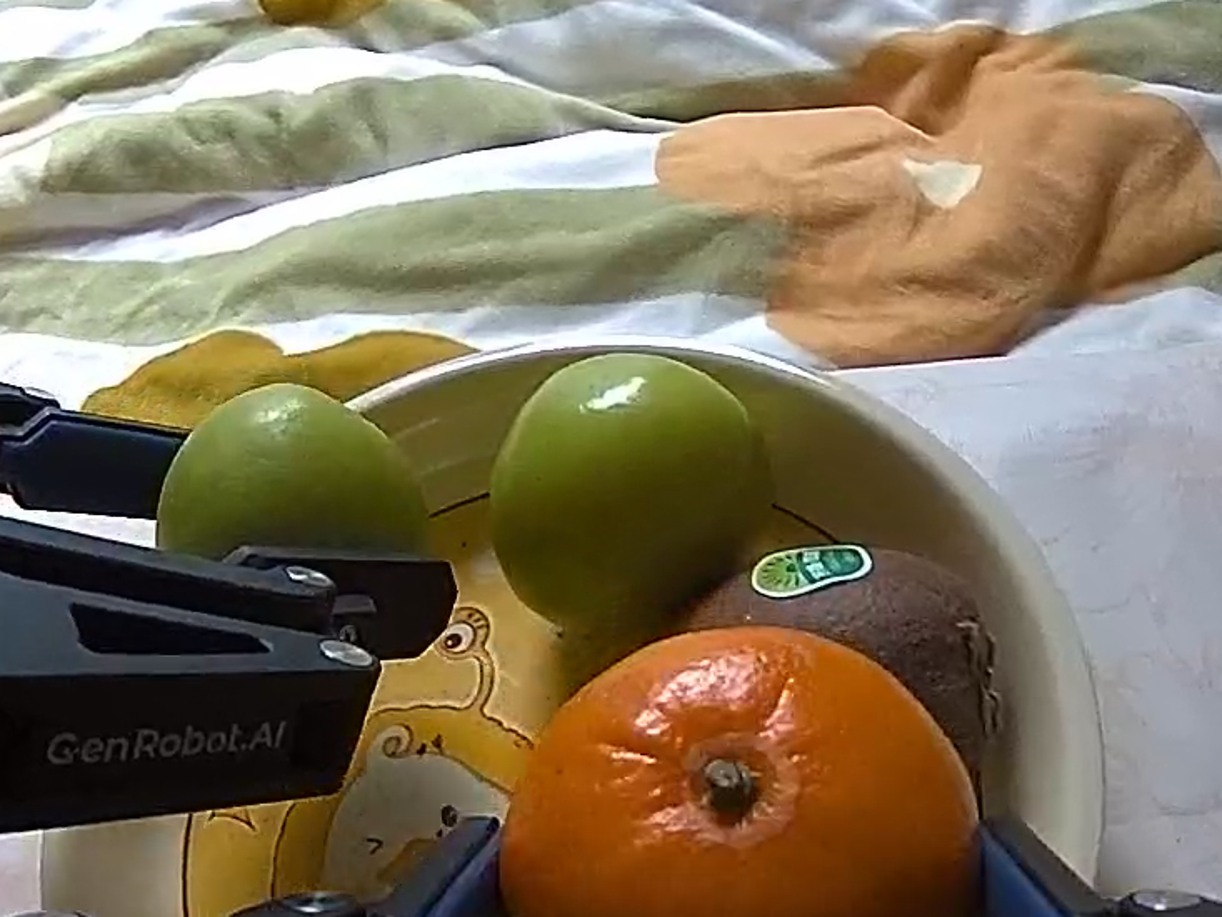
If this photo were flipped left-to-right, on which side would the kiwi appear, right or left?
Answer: left
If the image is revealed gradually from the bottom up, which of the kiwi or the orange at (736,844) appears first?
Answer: the orange
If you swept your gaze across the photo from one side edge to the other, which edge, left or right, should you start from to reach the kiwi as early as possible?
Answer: right
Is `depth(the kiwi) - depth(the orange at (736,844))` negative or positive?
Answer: positive
